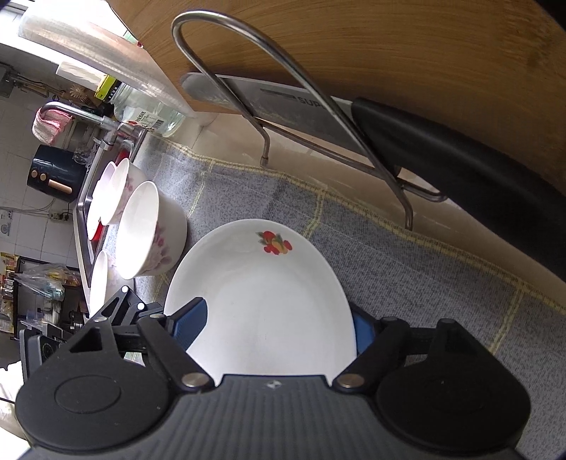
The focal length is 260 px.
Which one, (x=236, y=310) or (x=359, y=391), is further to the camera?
(x=236, y=310)

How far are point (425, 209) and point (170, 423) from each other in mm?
163

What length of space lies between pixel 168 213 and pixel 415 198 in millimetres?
218

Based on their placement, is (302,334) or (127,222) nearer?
(302,334)

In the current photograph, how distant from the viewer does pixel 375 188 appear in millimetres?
165

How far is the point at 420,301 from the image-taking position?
0.438 feet

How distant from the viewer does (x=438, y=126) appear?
0.235 ft

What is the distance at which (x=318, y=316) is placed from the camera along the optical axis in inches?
5.54

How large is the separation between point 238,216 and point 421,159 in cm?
18.4

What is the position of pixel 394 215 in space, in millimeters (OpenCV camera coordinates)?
(76, -18, 154)

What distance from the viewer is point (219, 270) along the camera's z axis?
194 millimetres

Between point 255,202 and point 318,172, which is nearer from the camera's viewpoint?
point 318,172

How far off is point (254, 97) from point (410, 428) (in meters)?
0.160

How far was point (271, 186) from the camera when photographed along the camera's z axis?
22.1cm

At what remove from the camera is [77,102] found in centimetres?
68.0

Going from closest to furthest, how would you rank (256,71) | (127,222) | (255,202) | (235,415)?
1. (235,415)
2. (256,71)
3. (255,202)
4. (127,222)

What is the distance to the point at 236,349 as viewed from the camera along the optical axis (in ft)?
0.579

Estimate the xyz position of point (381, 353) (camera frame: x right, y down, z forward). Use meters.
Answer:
(0.032, 0.033, 0.069)

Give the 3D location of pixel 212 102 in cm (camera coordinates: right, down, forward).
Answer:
(-5.0, -11.5, 18.8)

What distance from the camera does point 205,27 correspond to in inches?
4.20

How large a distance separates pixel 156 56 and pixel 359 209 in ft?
0.699

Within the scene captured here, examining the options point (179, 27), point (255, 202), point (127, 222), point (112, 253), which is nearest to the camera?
point (179, 27)

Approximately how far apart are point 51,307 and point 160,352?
208.1 cm
